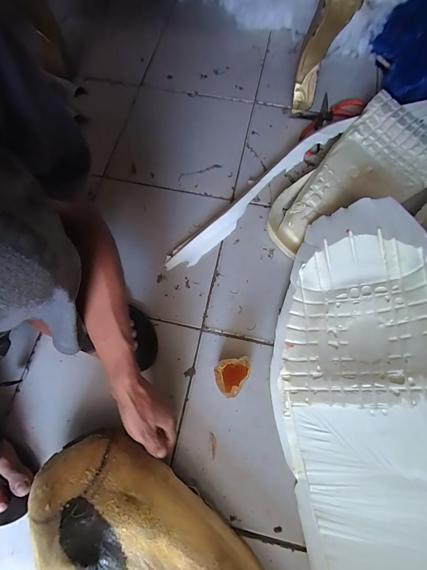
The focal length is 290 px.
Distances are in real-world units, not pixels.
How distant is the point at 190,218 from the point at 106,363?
0.37 m

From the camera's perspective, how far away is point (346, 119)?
73.5 centimetres

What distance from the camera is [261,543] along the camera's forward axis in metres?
0.42

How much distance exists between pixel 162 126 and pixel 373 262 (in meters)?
0.62

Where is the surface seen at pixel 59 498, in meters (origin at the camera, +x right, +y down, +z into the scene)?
(-0.195, 0.271, 0.346)

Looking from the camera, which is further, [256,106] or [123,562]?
[256,106]

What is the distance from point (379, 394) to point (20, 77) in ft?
1.69

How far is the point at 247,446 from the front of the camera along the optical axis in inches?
18.65

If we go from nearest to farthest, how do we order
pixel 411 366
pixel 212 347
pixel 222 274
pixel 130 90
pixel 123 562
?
pixel 123 562
pixel 411 366
pixel 212 347
pixel 222 274
pixel 130 90

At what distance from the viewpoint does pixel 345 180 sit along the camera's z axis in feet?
2.18

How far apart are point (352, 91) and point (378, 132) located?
31.0cm

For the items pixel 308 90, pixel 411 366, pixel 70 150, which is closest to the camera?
pixel 70 150

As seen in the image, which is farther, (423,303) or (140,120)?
(140,120)

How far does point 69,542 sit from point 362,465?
0.40 m

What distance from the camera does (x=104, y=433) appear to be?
16.42 inches

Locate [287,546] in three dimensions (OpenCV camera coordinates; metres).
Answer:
(0.113, 0.401, 0.420)

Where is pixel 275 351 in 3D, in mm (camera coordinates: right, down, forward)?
(109, 119, 512)

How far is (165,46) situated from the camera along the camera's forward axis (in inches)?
35.57

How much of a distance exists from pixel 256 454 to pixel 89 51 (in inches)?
41.64

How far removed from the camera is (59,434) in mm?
472

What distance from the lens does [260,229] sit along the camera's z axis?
0.64 metres

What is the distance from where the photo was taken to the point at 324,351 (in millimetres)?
494

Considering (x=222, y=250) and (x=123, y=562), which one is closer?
(x=123, y=562)
